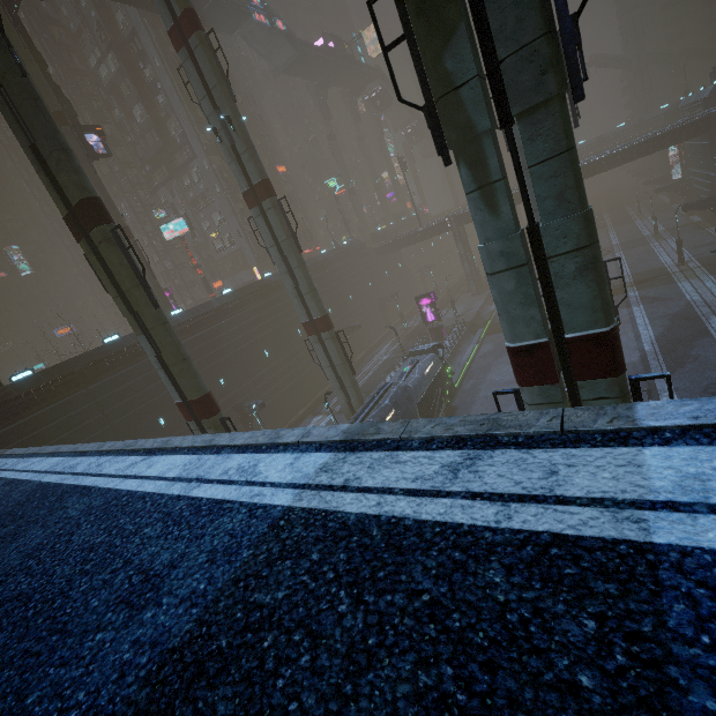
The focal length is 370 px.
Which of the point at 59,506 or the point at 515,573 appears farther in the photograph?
the point at 59,506

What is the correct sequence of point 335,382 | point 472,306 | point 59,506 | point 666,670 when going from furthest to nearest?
point 472,306 → point 335,382 → point 59,506 → point 666,670

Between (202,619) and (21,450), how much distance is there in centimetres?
1185

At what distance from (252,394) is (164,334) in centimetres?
1960

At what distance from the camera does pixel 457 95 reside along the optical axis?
7.01 m

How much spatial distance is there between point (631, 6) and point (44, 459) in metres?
117

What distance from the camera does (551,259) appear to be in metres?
7.49

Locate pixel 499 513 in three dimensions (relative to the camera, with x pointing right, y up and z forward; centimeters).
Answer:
(80, -87, 208)

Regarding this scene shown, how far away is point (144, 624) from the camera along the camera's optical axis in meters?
2.37

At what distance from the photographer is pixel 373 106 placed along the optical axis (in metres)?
71.3

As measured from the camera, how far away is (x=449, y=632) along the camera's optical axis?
1604mm

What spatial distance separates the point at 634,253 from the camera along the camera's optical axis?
44150 mm

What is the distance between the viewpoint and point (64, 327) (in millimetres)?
71172

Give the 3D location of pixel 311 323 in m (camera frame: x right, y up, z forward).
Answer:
(-3.25, 2.36, 25.54)

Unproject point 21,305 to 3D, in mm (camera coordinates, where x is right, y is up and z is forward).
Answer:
(-61641, 9627, 67618)

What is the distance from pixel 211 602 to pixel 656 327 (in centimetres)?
3369

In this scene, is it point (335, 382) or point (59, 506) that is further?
point (335, 382)

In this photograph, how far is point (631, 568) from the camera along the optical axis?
155cm

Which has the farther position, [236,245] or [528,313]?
[236,245]

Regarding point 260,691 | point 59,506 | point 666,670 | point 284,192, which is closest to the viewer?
point 666,670

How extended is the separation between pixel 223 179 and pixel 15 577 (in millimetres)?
53979

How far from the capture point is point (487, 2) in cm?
625

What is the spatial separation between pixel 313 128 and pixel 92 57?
1281 inches
